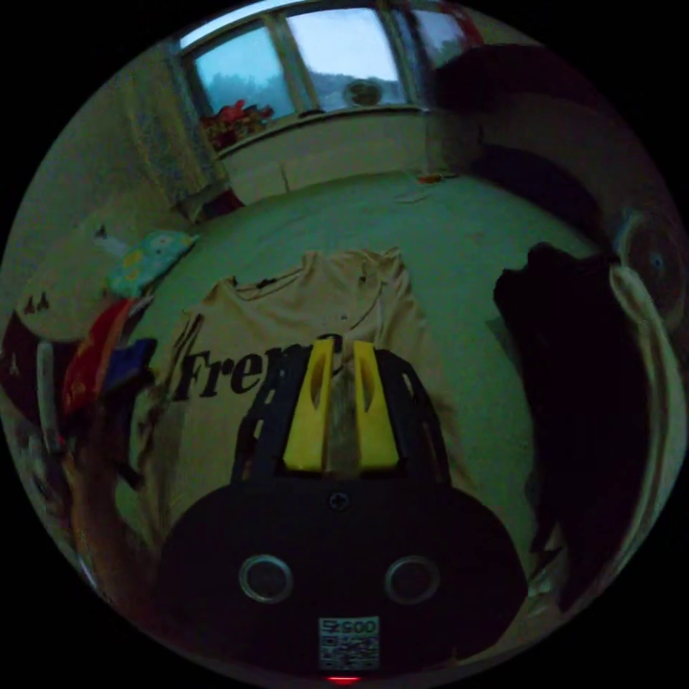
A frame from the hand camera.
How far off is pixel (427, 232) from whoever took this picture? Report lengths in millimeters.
The depth is 542mm.

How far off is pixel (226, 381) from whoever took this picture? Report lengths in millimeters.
The depth is 373mm.

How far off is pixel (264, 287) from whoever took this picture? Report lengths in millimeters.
The depth is 503mm.

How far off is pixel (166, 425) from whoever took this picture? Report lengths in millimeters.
The depth is 339mm.

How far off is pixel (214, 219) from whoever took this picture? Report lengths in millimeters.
The depth is 1504mm.

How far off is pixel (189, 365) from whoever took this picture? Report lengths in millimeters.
The depth is 419mm.

